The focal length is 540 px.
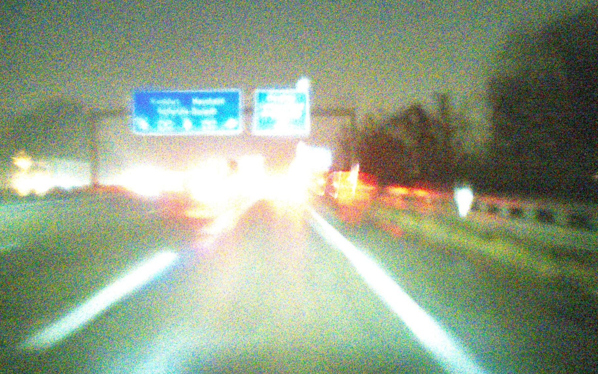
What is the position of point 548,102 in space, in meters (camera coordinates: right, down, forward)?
(7.71, -2.49, 16.59)

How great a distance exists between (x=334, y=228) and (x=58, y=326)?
12.1m

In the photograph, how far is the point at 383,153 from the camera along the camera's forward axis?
42.3 metres

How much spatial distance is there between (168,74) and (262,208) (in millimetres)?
13489

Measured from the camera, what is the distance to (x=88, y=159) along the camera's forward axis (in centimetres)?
4563

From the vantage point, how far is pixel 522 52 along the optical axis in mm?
18877

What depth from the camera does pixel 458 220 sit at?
1571cm

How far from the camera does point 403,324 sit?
5921 mm

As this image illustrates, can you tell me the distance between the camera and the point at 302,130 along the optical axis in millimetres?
46022

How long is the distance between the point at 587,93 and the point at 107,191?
37276 millimetres

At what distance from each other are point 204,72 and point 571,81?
1252 inches

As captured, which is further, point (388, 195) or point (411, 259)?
point (388, 195)

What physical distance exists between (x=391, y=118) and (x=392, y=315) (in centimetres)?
3396

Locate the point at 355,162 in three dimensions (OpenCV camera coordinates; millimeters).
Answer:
(4917, -2017, 46568)

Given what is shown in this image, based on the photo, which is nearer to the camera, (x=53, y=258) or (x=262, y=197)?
(x=53, y=258)

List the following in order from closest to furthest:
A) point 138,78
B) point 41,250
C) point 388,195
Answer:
point 41,250
point 388,195
point 138,78

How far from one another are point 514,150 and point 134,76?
1329 inches

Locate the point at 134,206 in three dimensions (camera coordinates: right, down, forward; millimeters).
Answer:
(-13893, 1599, 45433)

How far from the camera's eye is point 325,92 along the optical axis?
46020 mm

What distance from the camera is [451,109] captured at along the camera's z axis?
3524 cm

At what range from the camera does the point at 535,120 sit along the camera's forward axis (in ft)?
61.3

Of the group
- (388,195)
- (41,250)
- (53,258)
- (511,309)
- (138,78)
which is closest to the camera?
(511,309)

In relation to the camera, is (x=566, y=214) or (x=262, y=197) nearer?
(x=566, y=214)
